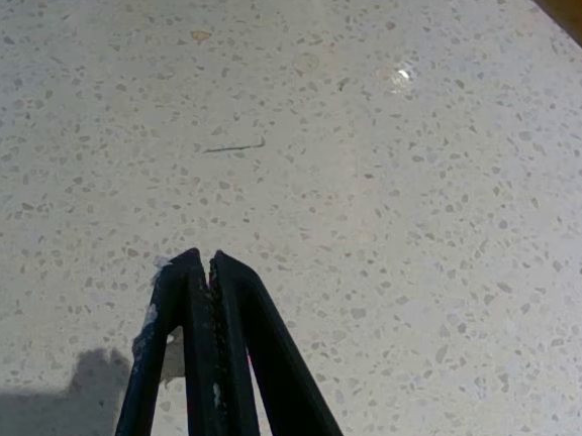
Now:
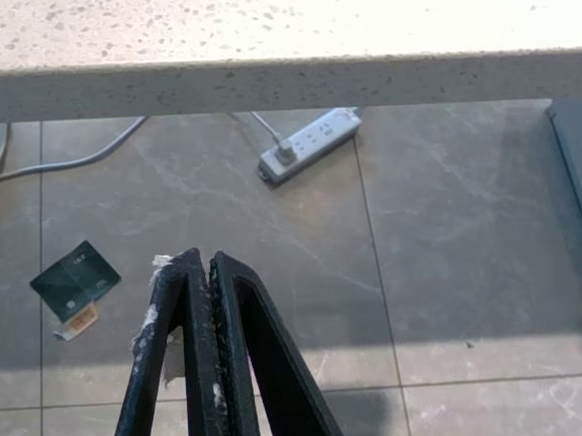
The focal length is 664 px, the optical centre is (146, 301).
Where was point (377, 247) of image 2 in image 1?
hidden
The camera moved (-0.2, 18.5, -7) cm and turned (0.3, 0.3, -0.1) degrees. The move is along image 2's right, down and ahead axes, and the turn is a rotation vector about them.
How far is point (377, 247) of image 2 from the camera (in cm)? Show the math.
In image 1: hidden, so can't triangulate
Depth by eye ≈ 118.1 cm
